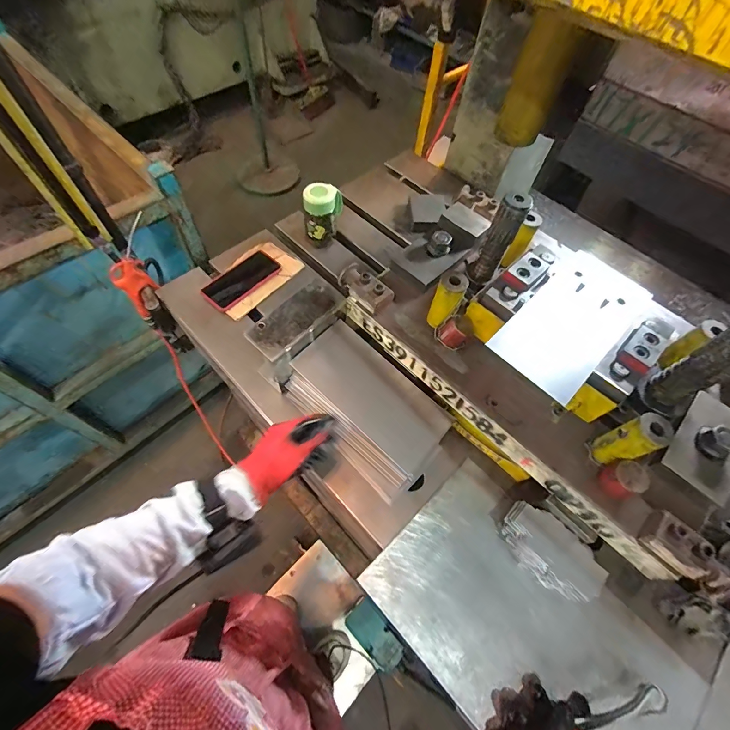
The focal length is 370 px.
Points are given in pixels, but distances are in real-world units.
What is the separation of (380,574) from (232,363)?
0.483m

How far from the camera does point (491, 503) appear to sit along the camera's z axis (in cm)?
59.2

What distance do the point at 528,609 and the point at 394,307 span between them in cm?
48.4

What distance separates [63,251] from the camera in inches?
31.56

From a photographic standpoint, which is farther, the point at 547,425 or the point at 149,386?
the point at 149,386

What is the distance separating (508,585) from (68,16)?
3.019 metres

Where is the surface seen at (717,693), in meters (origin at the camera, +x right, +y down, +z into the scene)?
(0.464, 0.431, 0.499)

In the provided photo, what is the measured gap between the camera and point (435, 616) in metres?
0.523

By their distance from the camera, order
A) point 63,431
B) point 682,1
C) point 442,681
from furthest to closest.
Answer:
1. point 63,431
2. point 442,681
3. point 682,1

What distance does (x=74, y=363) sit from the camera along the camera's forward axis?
105.7 centimetres

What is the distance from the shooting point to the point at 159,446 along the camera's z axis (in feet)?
5.454

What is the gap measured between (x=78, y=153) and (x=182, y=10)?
1.297 m

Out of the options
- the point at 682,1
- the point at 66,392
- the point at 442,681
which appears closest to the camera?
the point at 682,1

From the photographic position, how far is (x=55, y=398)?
1.053m

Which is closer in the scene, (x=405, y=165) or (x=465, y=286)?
(x=465, y=286)

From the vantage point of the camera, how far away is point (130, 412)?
4.468 ft

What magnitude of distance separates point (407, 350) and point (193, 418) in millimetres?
1463

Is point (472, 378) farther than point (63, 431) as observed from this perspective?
No

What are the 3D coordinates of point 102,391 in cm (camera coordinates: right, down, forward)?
(-84.0, 8.1, 116.9)

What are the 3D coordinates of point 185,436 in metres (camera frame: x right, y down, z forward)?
(-0.841, 0.332, 1.715)

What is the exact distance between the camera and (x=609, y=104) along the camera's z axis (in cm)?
30.1

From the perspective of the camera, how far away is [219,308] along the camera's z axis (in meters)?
0.733

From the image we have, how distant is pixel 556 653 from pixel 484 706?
0.392ft
